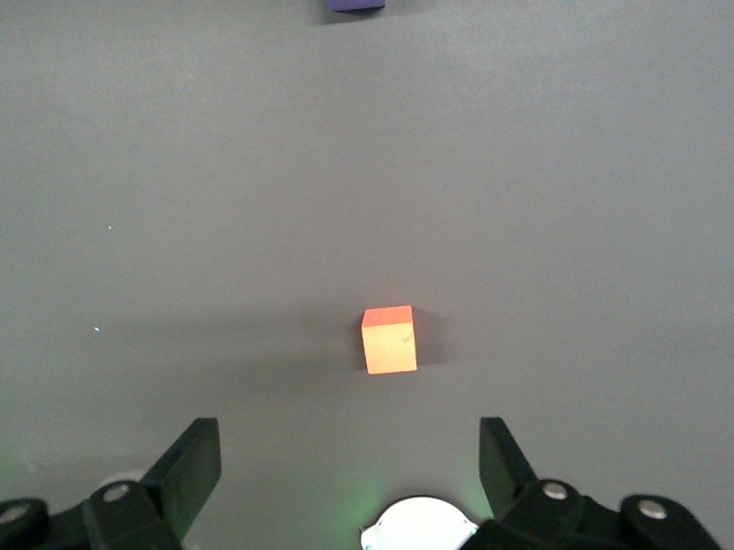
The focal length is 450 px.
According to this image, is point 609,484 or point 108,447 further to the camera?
point 108,447

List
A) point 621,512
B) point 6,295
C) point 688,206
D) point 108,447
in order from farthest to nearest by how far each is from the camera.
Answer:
point 108,447 → point 6,295 → point 688,206 → point 621,512

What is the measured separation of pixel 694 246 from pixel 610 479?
0.342 m

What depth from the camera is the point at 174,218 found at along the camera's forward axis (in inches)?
22.28

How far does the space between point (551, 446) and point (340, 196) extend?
450 mm

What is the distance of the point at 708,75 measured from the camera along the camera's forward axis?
482 millimetres

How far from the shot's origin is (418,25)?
48.7 centimetres

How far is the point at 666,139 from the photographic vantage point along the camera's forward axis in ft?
1.644

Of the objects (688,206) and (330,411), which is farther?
(330,411)

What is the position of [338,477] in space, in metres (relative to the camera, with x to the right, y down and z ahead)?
(-0.046, 0.298, 0.656)

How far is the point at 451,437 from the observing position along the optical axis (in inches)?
24.57

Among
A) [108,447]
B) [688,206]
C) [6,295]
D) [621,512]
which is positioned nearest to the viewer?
[621,512]

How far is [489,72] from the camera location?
496 millimetres

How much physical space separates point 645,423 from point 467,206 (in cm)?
38.8

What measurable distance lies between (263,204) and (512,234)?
309mm

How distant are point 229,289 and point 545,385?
17.33 inches

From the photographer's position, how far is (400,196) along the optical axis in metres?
0.539

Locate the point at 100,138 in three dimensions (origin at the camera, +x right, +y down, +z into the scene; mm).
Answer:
(-334, -172, 545)

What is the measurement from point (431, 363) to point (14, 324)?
59.1cm

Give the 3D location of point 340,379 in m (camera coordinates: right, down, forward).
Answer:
(-0.041, 0.142, 0.612)

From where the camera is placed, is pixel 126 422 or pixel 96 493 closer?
pixel 96 493

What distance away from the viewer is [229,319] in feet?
1.964

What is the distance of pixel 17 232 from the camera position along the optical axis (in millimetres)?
587
